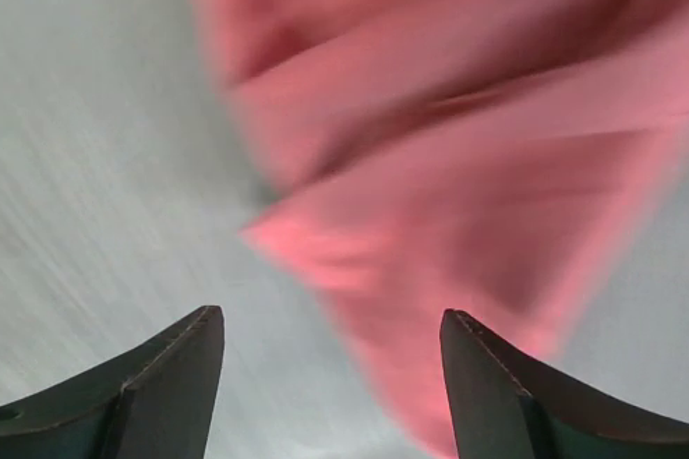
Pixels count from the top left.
how far till the fingertips are even with the cloth seen at <469, 95>
2.2 inches
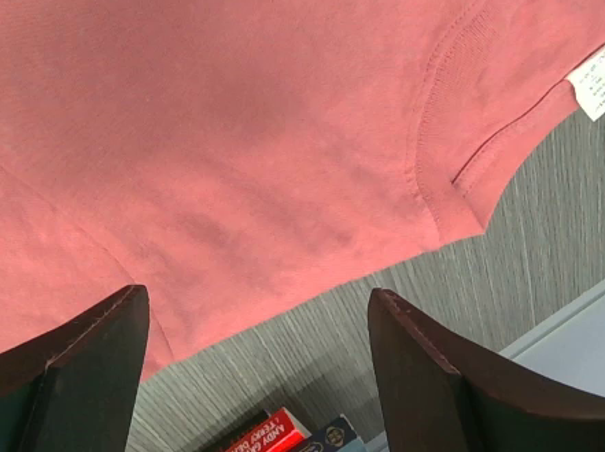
how far till the fingertips are even with the tag seen at <602, 81>
5.2 inches
